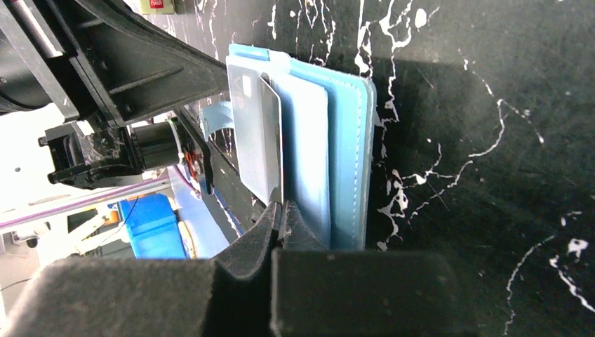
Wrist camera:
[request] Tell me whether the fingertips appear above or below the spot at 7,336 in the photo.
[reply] above
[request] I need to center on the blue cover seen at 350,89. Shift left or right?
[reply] right
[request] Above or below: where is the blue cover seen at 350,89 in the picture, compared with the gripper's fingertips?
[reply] above
